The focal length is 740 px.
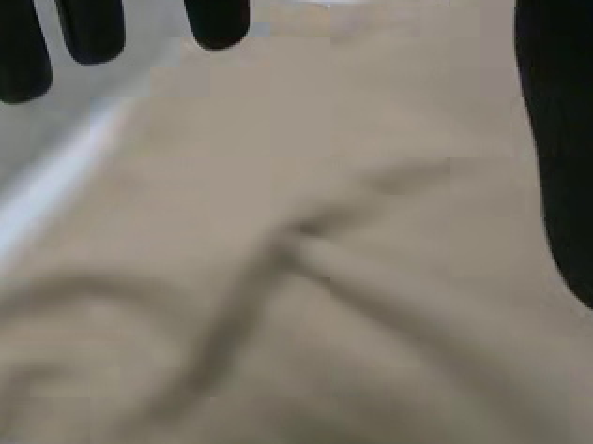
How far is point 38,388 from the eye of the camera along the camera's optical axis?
392 millimetres

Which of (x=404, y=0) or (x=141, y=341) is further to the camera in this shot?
(x=404, y=0)

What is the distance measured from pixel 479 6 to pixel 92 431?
34.2cm

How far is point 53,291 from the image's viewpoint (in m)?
0.456

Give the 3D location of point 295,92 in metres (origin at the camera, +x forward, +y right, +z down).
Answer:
(0.514, -0.002, -0.089)

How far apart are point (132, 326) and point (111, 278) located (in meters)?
0.054

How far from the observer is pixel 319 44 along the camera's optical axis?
0.558 m

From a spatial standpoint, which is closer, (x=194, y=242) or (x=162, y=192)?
(x=194, y=242)

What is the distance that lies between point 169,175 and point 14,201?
0.253 metres

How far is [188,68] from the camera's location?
67.2 centimetres

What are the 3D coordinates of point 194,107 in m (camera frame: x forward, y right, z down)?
(0.591, -0.083, -0.092)

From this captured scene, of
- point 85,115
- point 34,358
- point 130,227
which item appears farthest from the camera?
point 85,115

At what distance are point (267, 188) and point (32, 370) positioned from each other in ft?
0.563

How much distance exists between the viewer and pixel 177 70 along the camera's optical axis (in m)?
0.693

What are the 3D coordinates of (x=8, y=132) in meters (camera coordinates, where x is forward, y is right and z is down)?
(0.707, -0.285, -0.090)

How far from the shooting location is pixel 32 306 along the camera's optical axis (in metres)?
0.456

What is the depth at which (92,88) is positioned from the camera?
752 mm

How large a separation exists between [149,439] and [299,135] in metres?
0.216

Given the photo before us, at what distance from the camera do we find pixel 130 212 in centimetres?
49.8

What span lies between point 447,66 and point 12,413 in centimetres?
31.8

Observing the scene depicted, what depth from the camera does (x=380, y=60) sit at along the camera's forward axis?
0.489 meters

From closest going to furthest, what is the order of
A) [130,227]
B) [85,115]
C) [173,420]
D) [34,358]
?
[173,420], [34,358], [130,227], [85,115]

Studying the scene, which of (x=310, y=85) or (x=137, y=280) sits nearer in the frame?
(x=137, y=280)
